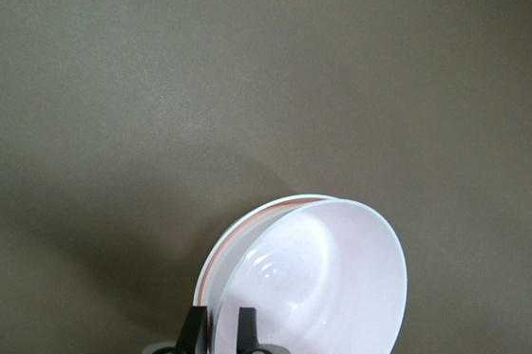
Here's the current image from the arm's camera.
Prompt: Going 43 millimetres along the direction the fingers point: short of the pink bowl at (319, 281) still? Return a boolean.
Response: true

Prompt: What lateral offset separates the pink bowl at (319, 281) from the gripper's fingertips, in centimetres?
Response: 5.5 right

